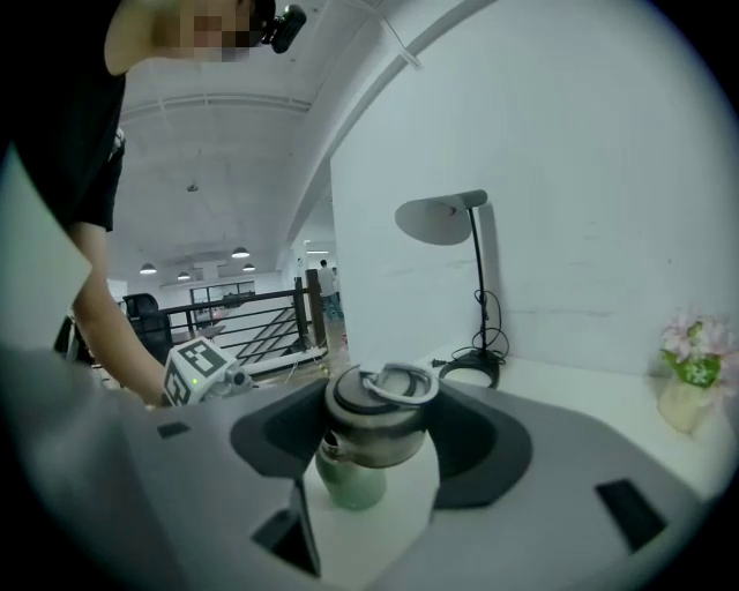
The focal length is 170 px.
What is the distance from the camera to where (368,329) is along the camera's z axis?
3.589 feet

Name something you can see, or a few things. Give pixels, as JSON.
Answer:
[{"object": "bottle", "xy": [350, 478]}, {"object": "lid", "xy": [375, 410]}]

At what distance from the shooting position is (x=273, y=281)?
5.691 meters

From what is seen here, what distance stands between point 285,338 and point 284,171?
3612 millimetres

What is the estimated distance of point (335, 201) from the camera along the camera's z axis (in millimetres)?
1315

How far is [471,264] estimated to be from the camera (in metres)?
0.509

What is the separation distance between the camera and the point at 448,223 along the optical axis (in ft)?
1.125

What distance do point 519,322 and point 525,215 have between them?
295mm

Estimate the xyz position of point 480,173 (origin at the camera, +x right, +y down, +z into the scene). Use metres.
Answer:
(0.328, -0.369, 0.426)

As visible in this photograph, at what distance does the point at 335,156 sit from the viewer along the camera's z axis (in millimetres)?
1263

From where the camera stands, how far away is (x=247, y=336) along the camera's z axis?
7.404ft

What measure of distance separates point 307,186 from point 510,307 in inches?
88.82

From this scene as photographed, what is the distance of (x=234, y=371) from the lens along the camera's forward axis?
0.174 m

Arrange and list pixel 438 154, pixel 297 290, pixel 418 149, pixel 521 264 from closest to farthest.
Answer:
pixel 521 264
pixel 438 154
pixel 418 149
pixel 297 290

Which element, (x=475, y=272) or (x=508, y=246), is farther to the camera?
(x=475, y=272)

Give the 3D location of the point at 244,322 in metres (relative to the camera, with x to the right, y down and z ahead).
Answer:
(-1.953, 0.449, 2.222)

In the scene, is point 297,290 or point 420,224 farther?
point 297,290

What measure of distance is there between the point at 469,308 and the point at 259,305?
285.2cm
